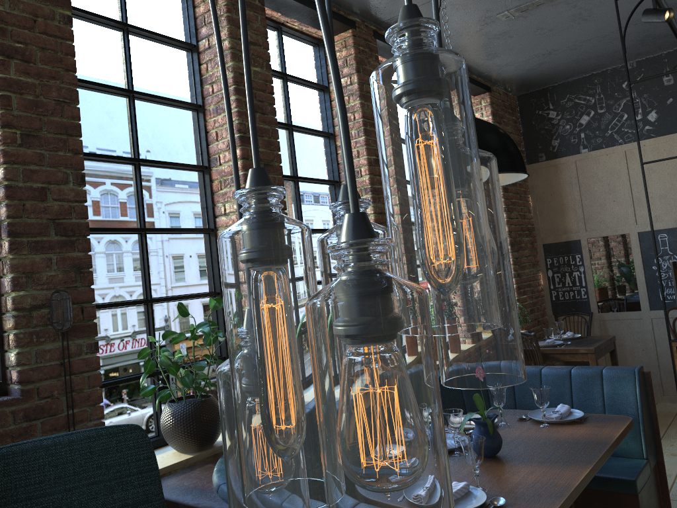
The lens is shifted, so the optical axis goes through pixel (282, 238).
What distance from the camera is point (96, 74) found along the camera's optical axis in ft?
9.04

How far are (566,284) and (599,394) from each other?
10.0 feet

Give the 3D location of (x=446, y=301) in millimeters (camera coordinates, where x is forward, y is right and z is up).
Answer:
(427, 120, -46)

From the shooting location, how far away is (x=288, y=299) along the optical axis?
445mm

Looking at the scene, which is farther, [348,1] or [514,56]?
[514,56]

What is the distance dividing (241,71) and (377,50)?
1.54 meters

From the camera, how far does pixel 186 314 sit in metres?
2.80

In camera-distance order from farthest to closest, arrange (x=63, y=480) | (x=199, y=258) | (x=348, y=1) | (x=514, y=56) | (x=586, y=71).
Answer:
(x=586, y=71)
(x=514, y=56)
(x=348, y=1)
(x=199, y=258)
(x=63, y=480)

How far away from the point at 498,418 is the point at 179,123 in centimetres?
234

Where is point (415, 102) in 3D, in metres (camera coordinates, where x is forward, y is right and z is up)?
(0.44, 0.10, 0.10)

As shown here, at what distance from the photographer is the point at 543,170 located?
628cm

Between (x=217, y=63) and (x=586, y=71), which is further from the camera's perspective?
(x=586, y=71)

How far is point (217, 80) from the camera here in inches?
123

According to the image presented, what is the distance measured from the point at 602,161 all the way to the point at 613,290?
1305 millimetres

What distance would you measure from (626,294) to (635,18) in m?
2.63

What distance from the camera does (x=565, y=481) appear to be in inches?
85.4

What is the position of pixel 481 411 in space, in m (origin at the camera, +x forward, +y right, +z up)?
(2.56, 0.87, -0.76)

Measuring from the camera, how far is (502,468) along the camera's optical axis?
2380mm

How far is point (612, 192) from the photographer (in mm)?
5845

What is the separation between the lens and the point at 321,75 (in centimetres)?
416

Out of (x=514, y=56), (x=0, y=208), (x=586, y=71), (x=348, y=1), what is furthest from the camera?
(x=586, y=71)

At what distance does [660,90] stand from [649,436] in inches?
149
